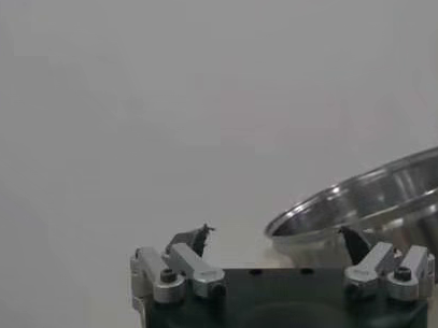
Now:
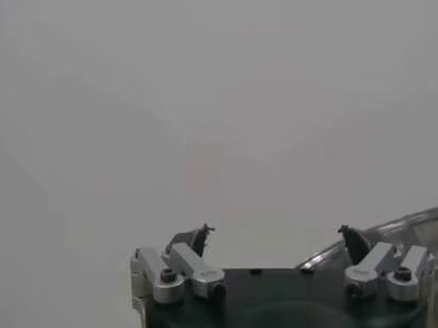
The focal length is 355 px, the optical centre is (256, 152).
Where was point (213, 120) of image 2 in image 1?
[191, 78]
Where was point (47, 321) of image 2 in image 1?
[35, 284]
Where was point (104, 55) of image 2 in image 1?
[72, 11]
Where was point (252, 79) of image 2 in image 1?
[229, 33]
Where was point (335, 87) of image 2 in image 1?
[314, 41]
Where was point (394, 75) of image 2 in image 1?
[374, 27]
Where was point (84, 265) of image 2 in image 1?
[68, 228]
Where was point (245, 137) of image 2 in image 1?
[225, 94]
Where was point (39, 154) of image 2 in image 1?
[11, 118]
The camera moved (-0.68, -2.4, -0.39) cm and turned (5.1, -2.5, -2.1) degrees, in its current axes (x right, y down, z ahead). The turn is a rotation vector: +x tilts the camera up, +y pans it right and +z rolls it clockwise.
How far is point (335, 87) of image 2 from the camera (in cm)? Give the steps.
In image 1: (314, 41)
Lens distortion: small
Corrected for the turn = (314, 41) rotated by (-5.1, 2.5, 2.1) degrees = (332, 76)
Shift in y = 76 − 87 = -11 px
Pixels from centre = 76 − 152 = -76 px
Depth = (focal length × move down − pixels from centre × move ahead) ÷ shift = (355 × (-2.4) − (-76) × (-0.39)) ÷ (-11) = (-852 − 29.64) ÷ (-11) = -881.64 ÷ (-11) = 80.1 cm
